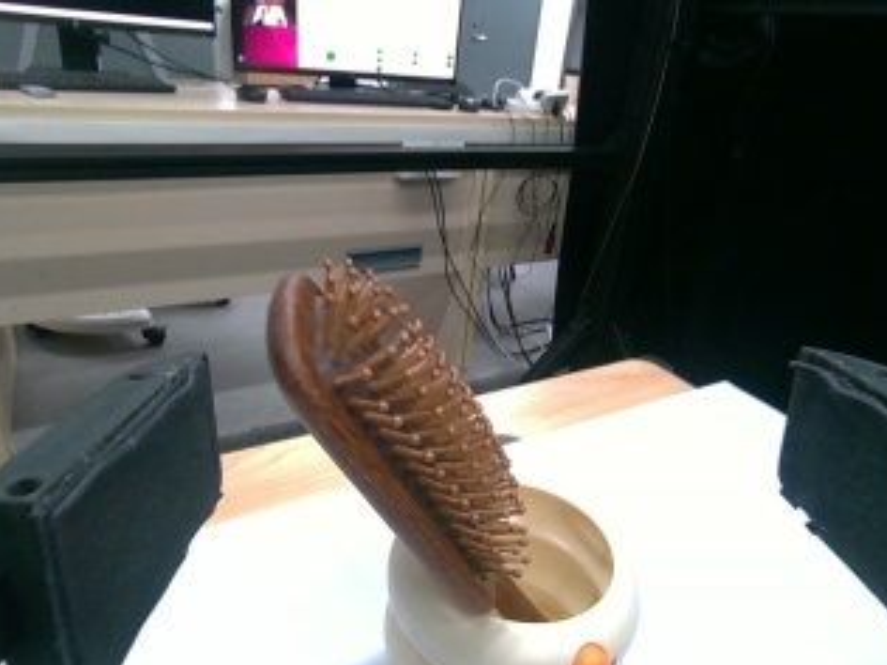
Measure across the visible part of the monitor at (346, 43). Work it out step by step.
Physical span ≈ 59.9 cm
Edges: (235, 43), (457, 43)
Span in the image = 457 − 235 = 222 px
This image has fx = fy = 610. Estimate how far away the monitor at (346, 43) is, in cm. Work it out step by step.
Distance = focal length × physical span / span in the image = 610 × 59.9 / 222 = 164.6 cm
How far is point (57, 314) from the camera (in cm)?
125.5
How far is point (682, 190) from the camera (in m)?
1.40
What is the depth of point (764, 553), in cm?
39.1
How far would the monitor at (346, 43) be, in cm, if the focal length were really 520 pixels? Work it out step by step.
Distance = focal length × physical span / span in the image = 520 × 59.9 / 222 = 140.3 cm
